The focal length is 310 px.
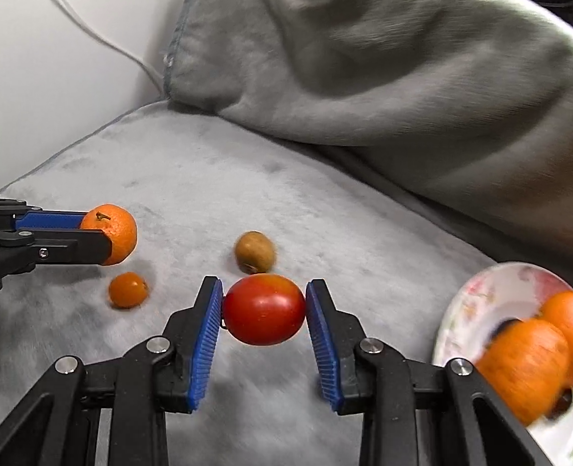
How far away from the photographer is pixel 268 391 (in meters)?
0.162

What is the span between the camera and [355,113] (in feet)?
0.782

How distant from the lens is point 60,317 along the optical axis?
17.4cm

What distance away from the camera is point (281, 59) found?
0.274m

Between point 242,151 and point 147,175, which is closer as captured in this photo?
point 147,175

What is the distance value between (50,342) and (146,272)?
9.3cm

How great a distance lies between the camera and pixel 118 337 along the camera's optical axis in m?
0.173

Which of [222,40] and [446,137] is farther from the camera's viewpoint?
[222,40]

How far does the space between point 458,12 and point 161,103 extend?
356mm

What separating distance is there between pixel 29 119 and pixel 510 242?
524mm

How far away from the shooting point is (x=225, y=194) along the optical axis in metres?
0.264

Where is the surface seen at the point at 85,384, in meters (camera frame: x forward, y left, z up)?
(0.062, 0.052, -0.042)

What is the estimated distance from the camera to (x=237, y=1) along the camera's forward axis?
0.850ft

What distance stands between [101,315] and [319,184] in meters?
0.210

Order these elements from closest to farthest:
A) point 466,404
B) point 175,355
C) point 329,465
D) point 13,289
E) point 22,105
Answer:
point 466,404 < point 175,355 < point 329,465 < point 13,289 < point 22,105

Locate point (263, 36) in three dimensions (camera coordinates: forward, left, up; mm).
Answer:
(270, 20, 201)

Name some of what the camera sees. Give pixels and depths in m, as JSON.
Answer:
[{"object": "red tomato", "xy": [266, 309], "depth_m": 0.113}, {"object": "floral plate", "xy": [478, 299], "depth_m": 0.175}]

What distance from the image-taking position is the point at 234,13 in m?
0.270
